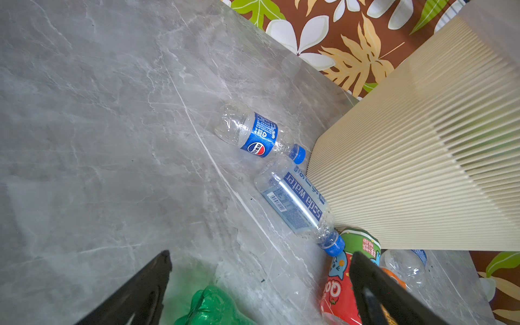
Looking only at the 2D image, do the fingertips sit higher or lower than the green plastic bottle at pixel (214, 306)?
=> In the 2D image, the fingertips appear higher than the green plastic bottle at pixel (214, 306).
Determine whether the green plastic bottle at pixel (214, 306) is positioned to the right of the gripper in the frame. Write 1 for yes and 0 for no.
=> 0
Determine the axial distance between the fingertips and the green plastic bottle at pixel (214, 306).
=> Measured along the approach axis, the fingertips are short of the green plastic bottle at pixel (214, 306) by 3.0 centimeters.
